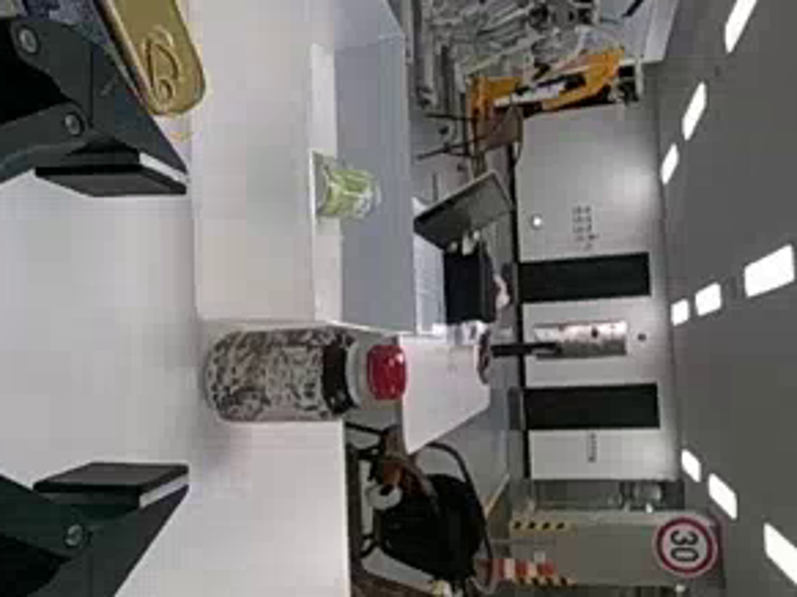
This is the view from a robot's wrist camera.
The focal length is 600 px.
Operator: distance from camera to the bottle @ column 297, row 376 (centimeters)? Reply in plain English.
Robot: The bottle @ column 297, row 376 is at a depth of 38.8 cm.
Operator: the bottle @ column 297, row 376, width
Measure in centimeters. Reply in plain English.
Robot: The width of the bottle @ column 297, row 376 is 6.0 cm.
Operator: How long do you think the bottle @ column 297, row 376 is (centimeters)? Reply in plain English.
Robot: At full length, the bottle @ column 297, row 376 measures close to 13.9 cm.
